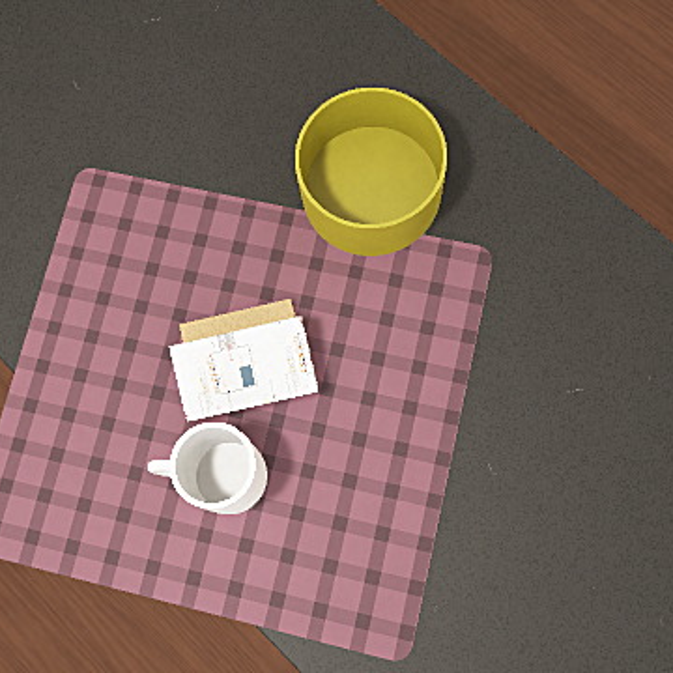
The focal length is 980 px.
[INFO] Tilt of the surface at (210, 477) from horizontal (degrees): 0
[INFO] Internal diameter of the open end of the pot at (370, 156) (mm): 142
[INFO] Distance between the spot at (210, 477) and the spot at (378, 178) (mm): 362
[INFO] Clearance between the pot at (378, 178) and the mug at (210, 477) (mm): 224
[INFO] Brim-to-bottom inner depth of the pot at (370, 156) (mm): 80
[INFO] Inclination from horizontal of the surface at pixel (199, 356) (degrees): 16
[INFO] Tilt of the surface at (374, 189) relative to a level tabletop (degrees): 0
